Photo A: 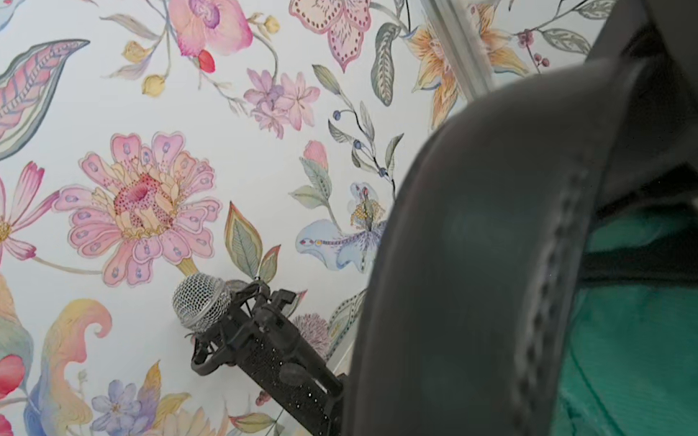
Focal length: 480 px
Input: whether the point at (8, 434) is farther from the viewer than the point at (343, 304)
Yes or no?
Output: No
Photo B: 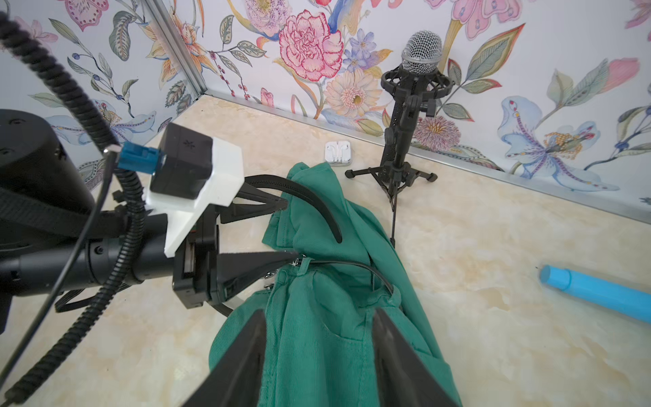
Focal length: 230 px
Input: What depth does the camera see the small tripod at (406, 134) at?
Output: 29.9 centimetres
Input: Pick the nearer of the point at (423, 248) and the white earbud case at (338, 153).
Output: The point at (423, 248)
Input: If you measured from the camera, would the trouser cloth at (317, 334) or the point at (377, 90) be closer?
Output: The trouser cloth at (317, 334)
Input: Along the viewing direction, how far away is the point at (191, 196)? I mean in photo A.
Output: 51.2 centimetres
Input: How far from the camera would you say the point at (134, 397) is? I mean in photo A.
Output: 47.6 centimetres
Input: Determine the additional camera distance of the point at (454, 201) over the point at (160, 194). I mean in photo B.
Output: 28.5 centimetres
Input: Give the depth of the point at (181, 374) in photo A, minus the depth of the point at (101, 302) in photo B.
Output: 35.6 centimetres
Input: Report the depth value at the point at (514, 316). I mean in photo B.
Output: 31.1 centimetres
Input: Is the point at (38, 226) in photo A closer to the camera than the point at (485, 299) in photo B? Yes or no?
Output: No
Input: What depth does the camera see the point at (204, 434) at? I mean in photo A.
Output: 52.4 centimetres
